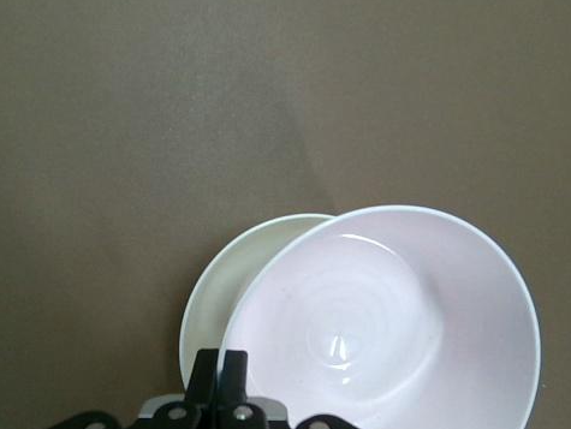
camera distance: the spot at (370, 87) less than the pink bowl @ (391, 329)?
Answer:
no
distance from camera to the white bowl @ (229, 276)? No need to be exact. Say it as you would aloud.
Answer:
two hundred thirty-six millimetres
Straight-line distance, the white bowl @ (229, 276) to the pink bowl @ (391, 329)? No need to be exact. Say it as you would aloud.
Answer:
eighty-two millimetres
